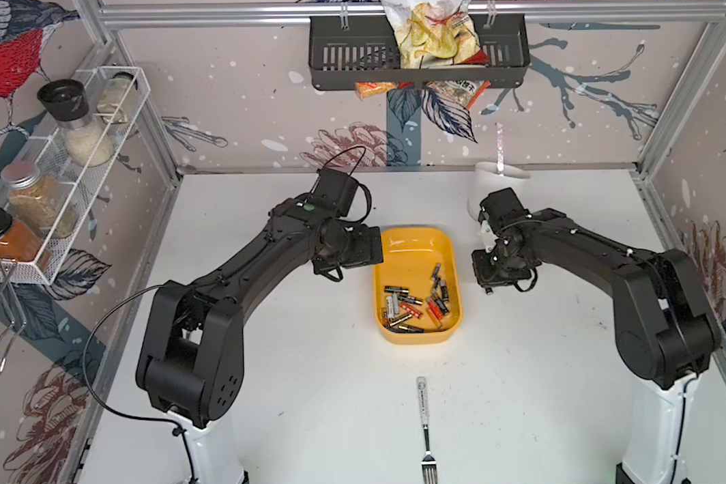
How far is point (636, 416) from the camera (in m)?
0.617
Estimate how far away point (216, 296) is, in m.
0.515
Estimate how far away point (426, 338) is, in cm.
93.5
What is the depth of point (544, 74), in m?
1.111
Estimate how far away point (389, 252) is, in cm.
103.8
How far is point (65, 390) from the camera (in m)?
0.870
